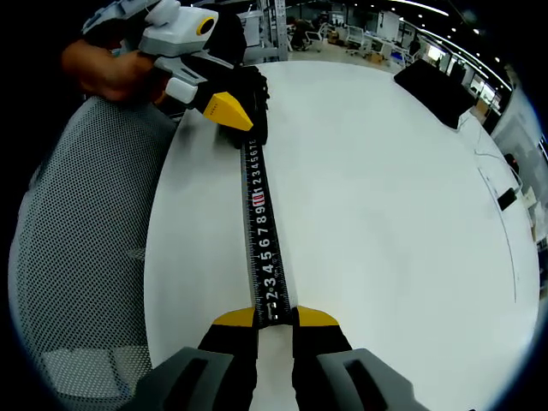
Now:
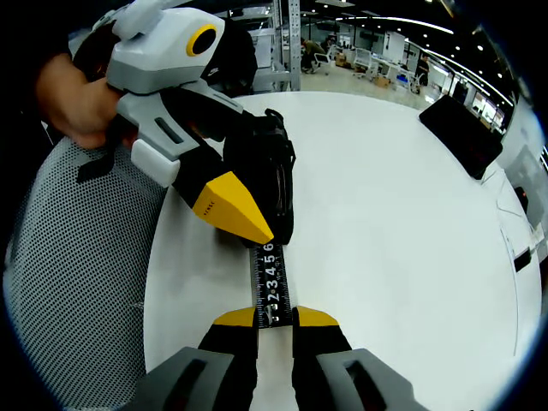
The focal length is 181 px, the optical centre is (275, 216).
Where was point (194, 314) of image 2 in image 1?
[194, 199]
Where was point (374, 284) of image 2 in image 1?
[337, 171]
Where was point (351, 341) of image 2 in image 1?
[321, 210]
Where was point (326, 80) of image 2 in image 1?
[318, 56]
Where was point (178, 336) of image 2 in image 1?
[178, 221]
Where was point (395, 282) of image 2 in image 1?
[356, 172]
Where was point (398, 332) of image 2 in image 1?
[366, 211]
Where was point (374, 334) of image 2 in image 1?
[342, 207]
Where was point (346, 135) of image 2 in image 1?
[318, 87]
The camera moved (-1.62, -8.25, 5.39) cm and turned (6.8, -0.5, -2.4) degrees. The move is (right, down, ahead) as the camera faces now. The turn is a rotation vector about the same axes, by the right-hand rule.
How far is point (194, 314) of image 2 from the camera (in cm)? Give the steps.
In image 1: (194, 199)
Lens distortion: too large to triangulate
Depth: about 12.5 cm
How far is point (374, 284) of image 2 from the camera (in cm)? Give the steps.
In image 1: (337, 171)
Lens distortion: too large to triangulate
Depth: about 13.2 cm
